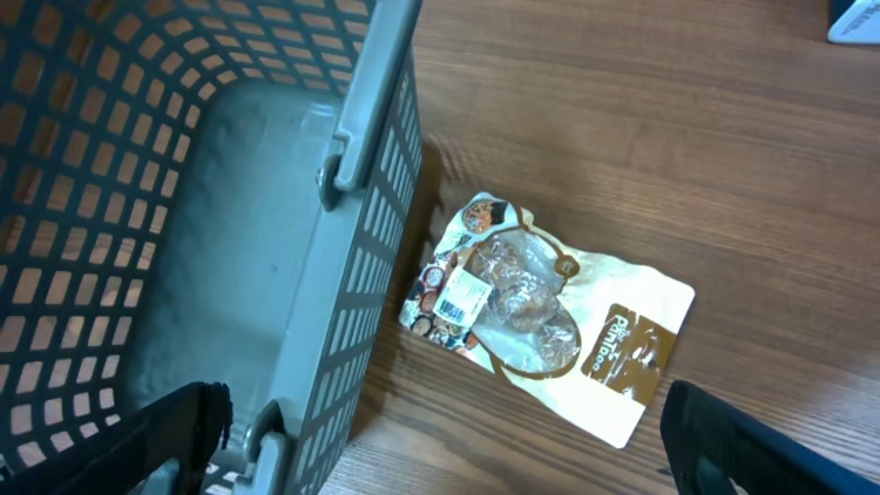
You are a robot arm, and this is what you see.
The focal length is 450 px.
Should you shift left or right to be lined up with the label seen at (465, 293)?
It's right for the label seen at (465, 293).

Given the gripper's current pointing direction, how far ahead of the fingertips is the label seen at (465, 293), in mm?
Approx. 277 millimetres.

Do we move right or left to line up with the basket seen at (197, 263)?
Should be left.

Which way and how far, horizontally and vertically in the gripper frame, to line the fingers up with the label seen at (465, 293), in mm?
It's 23 millimetres right and 144 millimetres down.

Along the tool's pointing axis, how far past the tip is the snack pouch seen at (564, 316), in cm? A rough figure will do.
26 centimetres forward.

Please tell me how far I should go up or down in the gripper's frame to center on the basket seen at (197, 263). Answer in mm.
The gripper should go 137 millimetres down.

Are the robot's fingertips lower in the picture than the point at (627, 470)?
No.

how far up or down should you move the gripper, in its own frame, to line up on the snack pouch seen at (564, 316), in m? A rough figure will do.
Move the gripper 0.16 metres down.

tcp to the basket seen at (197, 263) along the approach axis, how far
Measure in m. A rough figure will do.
0.32 metres in the pointing direction.

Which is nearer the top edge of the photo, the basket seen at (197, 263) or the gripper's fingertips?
The basket seen at (197, 263) is closer to the top edge than the gripper's fingertips.

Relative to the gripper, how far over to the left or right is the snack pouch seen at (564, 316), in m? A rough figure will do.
Just about 0.11 metres right.

